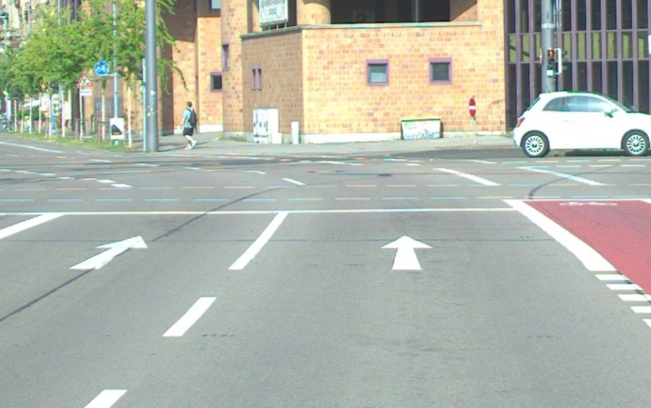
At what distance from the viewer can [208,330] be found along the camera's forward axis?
16.2 meters

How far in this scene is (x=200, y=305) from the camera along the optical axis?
18.0 metres

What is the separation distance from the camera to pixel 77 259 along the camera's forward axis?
22.9 m

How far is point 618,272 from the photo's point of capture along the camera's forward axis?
21.2m
